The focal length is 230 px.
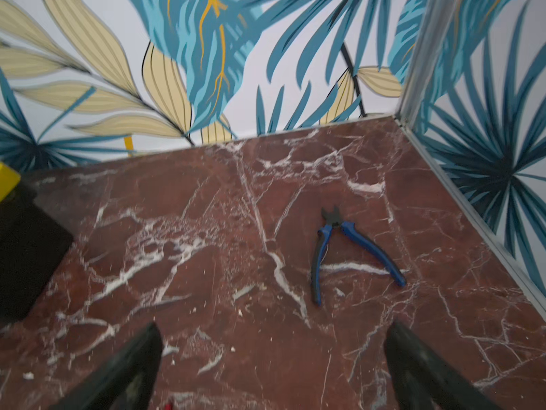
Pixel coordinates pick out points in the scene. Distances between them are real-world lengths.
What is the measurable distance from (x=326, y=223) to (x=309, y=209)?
1.49 inches

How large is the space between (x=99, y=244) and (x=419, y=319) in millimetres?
508

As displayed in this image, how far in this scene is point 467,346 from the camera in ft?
0.88

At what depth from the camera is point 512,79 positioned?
12.97 inches

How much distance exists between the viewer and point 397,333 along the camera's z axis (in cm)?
8.9

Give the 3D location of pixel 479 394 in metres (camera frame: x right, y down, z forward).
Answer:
(0.055, 0.047, 0.062)

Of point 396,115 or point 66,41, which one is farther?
point 396,115

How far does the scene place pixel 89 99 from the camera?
0.48 metres

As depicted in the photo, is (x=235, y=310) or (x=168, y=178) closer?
(x=235, y=310)

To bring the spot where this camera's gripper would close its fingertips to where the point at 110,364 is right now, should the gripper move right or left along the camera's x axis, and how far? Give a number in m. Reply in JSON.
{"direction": "left", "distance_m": 0.050}

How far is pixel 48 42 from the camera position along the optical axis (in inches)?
16.08

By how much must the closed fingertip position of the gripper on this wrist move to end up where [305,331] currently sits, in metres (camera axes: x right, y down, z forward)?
(0.042, 0.100, 0.197)

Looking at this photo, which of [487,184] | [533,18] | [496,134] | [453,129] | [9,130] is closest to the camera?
[533,18]

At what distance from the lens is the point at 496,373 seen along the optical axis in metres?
0.25

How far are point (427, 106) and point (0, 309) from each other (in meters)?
0.81

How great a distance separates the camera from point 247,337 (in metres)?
0.30

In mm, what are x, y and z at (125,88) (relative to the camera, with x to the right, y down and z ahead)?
(-310, -227, 476)

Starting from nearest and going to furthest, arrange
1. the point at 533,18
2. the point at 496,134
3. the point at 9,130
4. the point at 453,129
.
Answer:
the point at 533,18
the point at 496,134
the point at 453,129
the point at 9,130

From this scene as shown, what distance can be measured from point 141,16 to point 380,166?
50.3cm

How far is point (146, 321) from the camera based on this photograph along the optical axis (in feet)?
1.05

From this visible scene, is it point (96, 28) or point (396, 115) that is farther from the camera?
point (396, 115)

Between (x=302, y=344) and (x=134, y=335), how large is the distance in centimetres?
22.5

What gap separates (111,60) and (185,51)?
14.5 cm

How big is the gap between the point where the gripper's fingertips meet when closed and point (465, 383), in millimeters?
62

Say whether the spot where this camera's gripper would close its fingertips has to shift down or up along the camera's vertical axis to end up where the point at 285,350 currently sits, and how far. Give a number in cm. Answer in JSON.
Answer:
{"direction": "down", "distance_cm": 11.5}

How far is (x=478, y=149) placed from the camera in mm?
398

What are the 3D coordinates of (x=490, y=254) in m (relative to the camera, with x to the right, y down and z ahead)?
(0.304, 0.064, 0.324)
